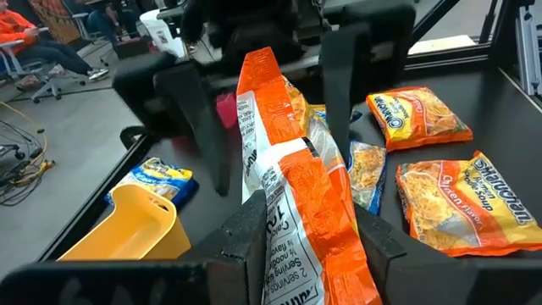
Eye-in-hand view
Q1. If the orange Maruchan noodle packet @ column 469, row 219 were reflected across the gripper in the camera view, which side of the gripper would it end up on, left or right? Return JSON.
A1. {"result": "left"}

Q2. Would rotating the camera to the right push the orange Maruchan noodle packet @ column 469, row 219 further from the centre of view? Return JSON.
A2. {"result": "no"}

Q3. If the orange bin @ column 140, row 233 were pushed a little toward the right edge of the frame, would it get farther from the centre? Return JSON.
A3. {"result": "no"}

